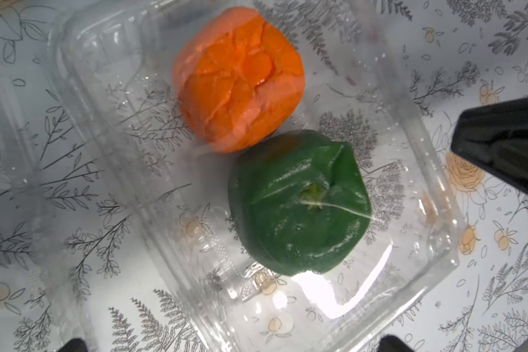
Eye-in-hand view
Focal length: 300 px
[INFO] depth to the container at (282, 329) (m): 0.192
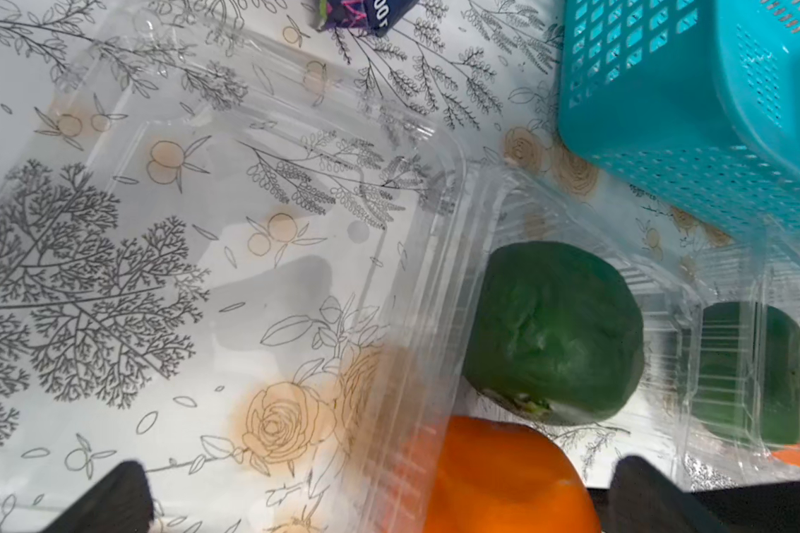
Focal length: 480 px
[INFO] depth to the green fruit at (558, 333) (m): 0.166
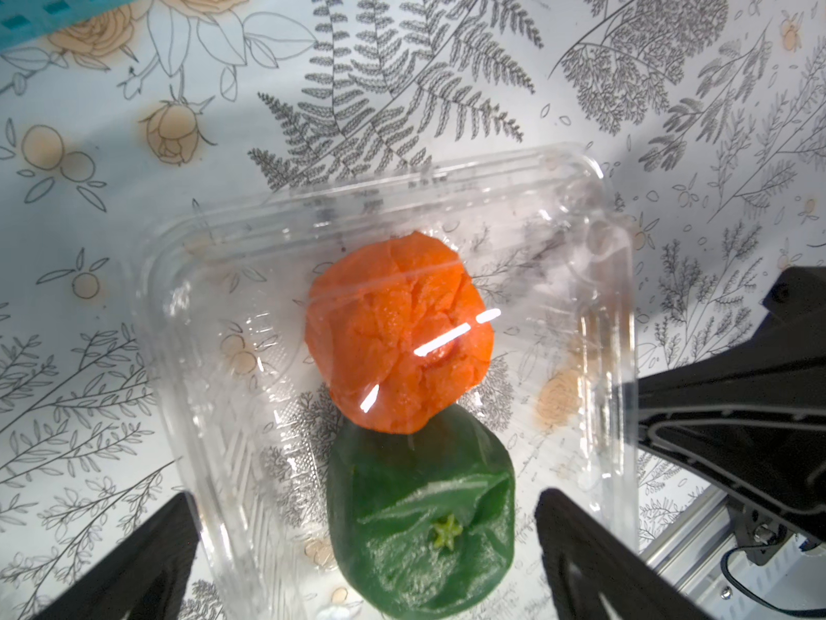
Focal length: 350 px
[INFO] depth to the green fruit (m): 0.114
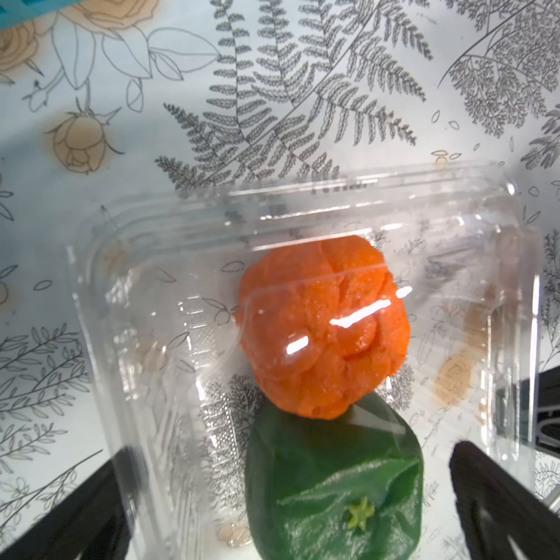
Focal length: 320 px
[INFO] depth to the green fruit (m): 0.102
